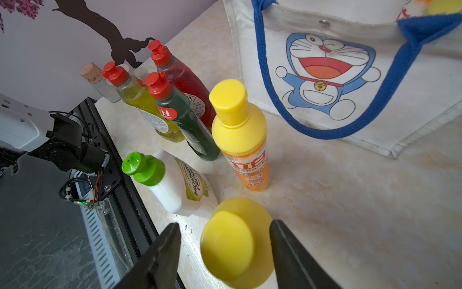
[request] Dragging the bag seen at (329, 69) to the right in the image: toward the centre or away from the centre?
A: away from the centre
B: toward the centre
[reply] A
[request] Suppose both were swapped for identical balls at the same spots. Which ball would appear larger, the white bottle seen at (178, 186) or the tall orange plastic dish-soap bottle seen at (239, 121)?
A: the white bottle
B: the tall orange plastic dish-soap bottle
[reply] B
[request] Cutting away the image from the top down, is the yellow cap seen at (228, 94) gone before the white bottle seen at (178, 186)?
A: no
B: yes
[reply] B
